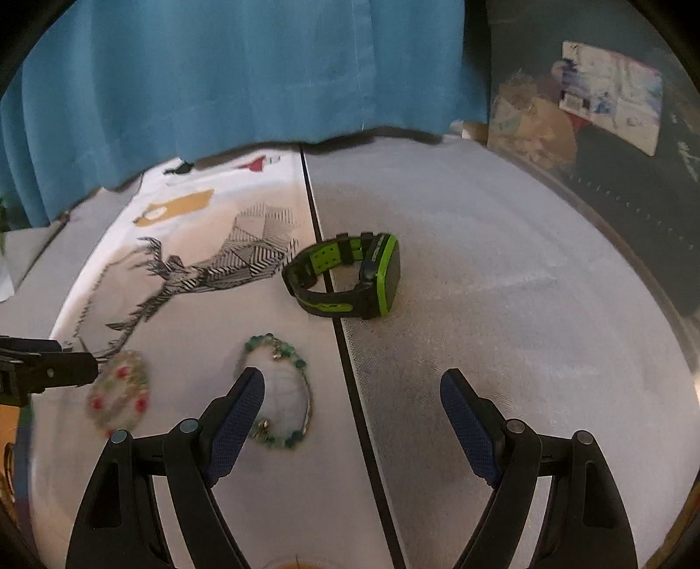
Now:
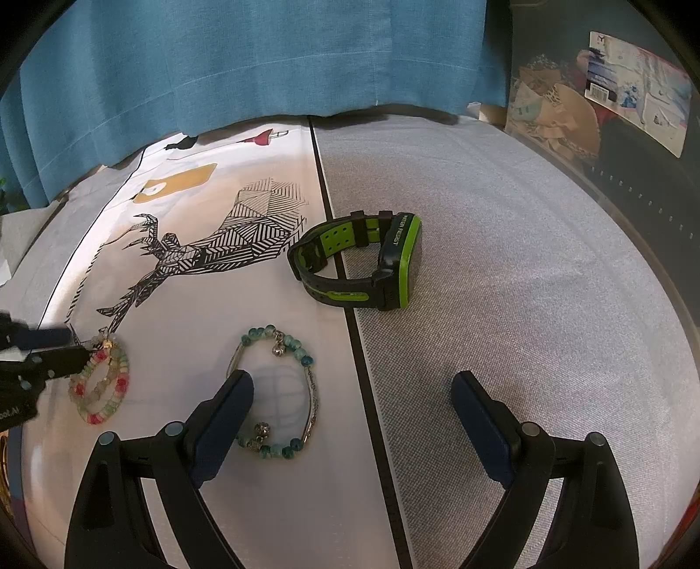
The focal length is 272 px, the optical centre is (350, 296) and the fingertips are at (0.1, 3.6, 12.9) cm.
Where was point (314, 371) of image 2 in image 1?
[307, 372]
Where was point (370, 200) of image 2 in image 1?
[357, 221]
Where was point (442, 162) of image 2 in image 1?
[424, 182]
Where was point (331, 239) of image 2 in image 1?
[320, 258]
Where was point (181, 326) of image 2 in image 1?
[188, 338]
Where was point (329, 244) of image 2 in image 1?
[318, 263]
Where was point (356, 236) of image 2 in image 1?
[342, 255]
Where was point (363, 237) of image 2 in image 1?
[348, 256]
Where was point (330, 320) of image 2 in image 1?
[320, 329]
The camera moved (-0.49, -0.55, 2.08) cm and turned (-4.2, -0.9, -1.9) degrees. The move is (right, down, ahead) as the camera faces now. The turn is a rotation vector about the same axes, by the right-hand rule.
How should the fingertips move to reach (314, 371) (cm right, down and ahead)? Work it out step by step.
In image 1: (307, 372)
Lens distortion: small
Corrected for the turn = (307, 372) rotated by (4.2, 0.9, 1.9) degrees = (310, 349)
Parallax in y = 349 - 371 = -22 px
Pixels from centre = 349 - 296 = 53 px
Depth = (focal length * move down - pixels from centre * move ahead) / parallax = (272 * (-0.55) - 53 * 2.08) / (-22) = (-149.6 - 110.24) / (-22) = -259.84 / (-22) = 11.8 cm
Right of the camera: about -1.6 cm
Down from the camera: about 3.4 cm
From the fingertips = (right, down, depth) - fingertips = (-1.6, 3.4, 11.8) - (0.1, 3.6, 12.9) = (-1.7, -0.2, -1.1) cm
Between the fingers? yes
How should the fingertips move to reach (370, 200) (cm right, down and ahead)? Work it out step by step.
In image 1: (357, 221)
Lens distortion: small
Corrected for the turn = (357, 221) rotated by (4.2, 0.9, 1.9) degrees = (364, 199)
Parallax in x = 364 - 370 = -6 px, too small to triangulate
Estimated depth: about 21.2 cm
Right of the camera: about 1.7 cm
Down from the camera: about -7.9 cm
From the fingertips = (right, down, depth) - fingertips = (1.7, -7.9, 21.2) - (0.1, 3.6, 12.9) = (1.6, -11.5, 8.3) cm
Between the fingers? no
